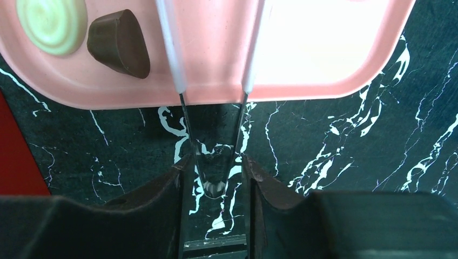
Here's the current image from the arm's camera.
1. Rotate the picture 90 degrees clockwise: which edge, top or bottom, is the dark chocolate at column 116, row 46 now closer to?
Top.
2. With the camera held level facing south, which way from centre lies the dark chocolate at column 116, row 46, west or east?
East.
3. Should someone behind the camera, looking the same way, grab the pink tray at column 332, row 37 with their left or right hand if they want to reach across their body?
Left.
